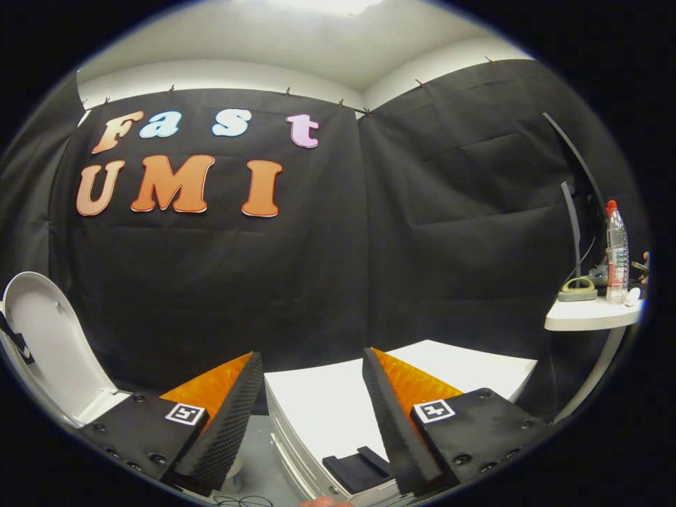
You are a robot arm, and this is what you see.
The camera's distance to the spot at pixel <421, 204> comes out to 109 centimetres.
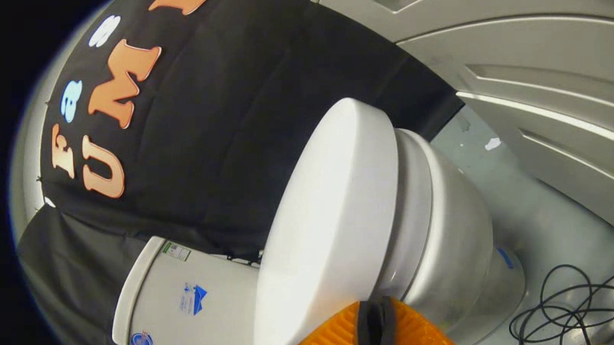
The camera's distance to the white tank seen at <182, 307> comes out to 41 centimetres.
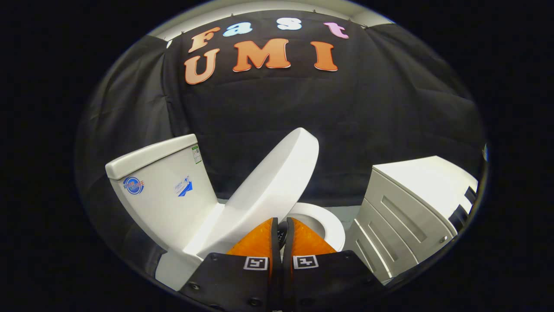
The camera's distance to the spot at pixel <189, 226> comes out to 35 centimetres.
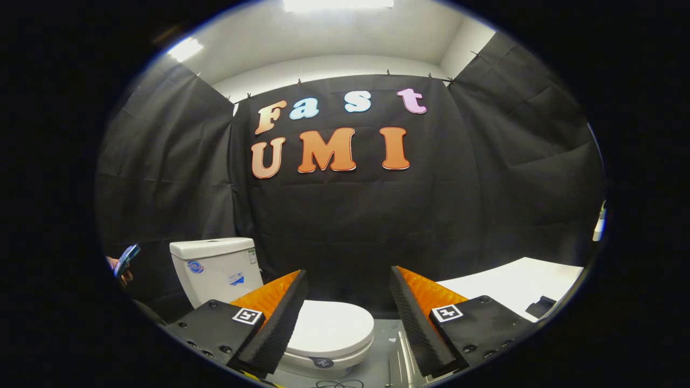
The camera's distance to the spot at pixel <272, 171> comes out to 126 centimetres.
